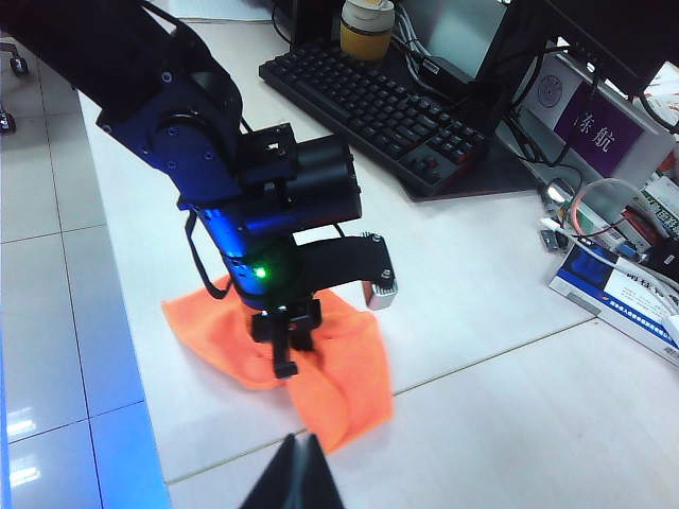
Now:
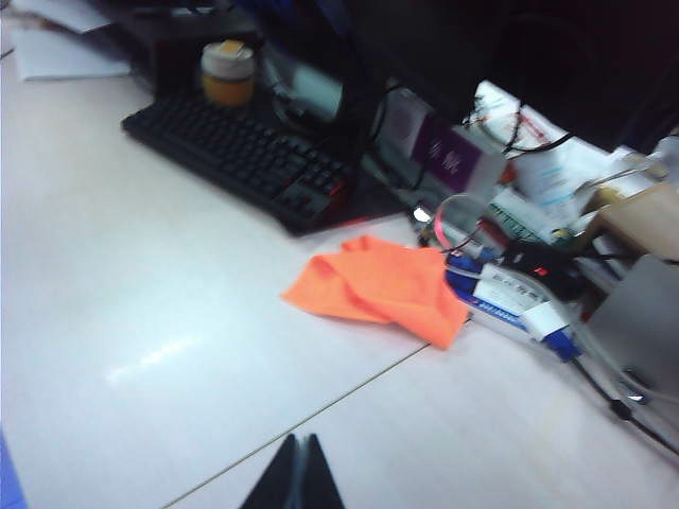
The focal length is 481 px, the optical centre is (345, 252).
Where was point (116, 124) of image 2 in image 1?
[253, 69]
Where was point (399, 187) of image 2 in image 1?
[535, 161]
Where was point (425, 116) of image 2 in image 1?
[580, 84]
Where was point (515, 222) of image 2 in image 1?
[669, 215]
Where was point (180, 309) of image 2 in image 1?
hidden
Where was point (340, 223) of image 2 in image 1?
[464, 193]
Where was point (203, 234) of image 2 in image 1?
hidden
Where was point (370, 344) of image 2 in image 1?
[484, 324]
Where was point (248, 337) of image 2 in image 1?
[360, 296]
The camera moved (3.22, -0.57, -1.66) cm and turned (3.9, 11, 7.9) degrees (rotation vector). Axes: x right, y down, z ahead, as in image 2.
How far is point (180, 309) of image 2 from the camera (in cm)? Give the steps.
In image 1: hidden, so can't triangulate
Estimated depth ≈ 55.4 cm
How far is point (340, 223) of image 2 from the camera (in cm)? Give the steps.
In image 1: (464, 193)
Lens distortion: small
With the camera's turn undone = (464, 193) rotated by (-3.9, -11, -7.9) degrees = (362, 218)
Disparity in x = 362 - 340 = 22 px
Pixels from centre = 362 - 345 = 17 px
Depth = (focal length × move right - pixels from centre × move ahead) / disparity = (481 × 3.22 - 17 × (-1.66)) / 22 = (1548.82 - (-28.22)) / 22 = 1577.04 / 22 = 71.7 cm
